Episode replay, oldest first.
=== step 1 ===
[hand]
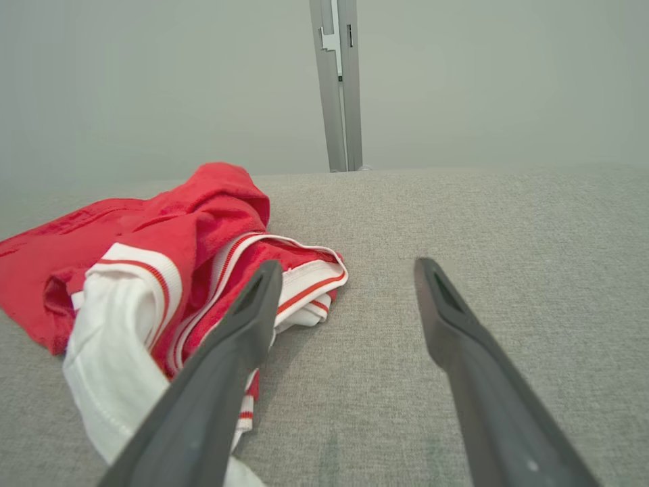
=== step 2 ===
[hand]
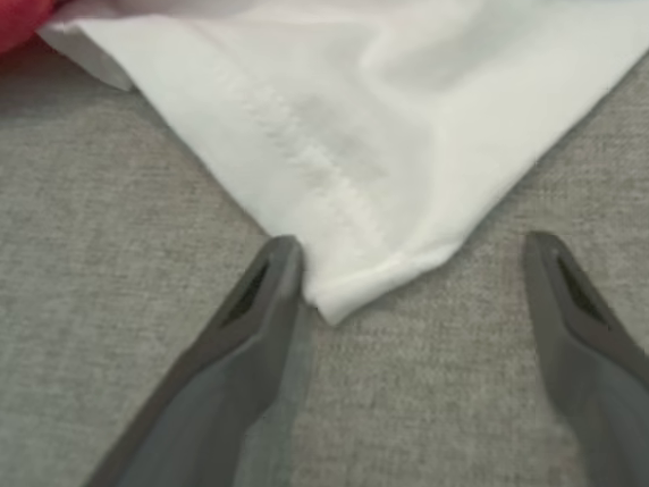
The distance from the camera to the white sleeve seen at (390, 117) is 10.6 cm.
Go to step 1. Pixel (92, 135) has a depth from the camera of 74.7 cm.
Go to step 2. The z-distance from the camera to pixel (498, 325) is 8.8 cm.
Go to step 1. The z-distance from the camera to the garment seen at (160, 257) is 15.7 cm.
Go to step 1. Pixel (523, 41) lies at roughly 55.0 cm from the camera.
